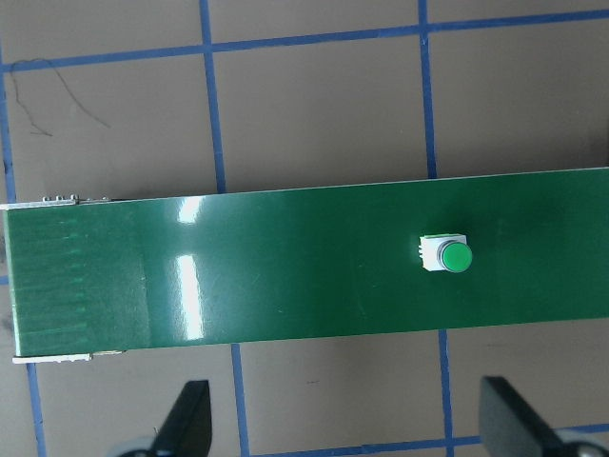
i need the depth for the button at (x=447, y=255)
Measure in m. Maybe 0.378 m.
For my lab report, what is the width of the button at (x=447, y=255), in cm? 2.6 cm or so.
